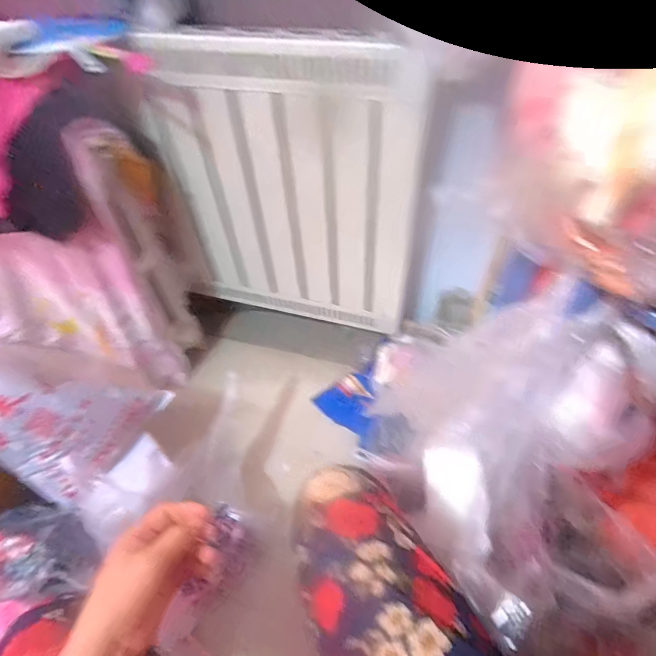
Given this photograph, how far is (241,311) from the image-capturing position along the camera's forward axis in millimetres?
1147

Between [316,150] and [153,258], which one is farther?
[153,258]

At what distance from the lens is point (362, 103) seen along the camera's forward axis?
0.66 m

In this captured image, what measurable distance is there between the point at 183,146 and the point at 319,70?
1.199 feet

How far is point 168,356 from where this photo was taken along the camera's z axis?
1101 mm

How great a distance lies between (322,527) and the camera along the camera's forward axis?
0.43 m

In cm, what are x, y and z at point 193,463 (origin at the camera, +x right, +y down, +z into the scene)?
(-25.7, 25.9, 77.2)

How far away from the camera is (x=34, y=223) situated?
768mm

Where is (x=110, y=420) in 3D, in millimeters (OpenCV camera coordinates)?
(-380, 163, 706)

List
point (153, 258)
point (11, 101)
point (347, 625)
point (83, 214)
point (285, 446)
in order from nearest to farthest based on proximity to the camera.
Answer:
point (347, 625)
point (11, 101)
point (83, 214)
point (153, 258)
point (285, 446)

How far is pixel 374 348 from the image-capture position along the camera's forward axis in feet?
3.45

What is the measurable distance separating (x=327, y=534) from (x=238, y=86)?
70.4 centimetres

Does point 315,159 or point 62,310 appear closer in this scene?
point 315,159

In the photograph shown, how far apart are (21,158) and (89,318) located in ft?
1.49

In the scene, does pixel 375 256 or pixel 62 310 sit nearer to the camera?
pixel 375 256

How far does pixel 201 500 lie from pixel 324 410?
1.226ft

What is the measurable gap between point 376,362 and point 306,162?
51.1cm

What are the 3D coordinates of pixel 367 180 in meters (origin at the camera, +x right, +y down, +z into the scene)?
(0.074, -0.277, 0.760)

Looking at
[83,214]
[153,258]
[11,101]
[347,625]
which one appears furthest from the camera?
[153,258]

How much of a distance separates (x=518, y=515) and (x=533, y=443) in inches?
3.42

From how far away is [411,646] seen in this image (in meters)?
0.35

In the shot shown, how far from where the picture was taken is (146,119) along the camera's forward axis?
0.78 metres

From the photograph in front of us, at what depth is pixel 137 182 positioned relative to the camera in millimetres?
802
